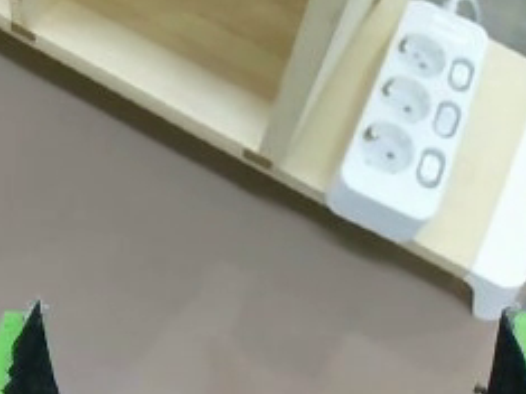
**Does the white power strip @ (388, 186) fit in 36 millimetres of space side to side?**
no

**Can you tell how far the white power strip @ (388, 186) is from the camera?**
The camera is 512 millimetres from the white power strip @ (388, 186).

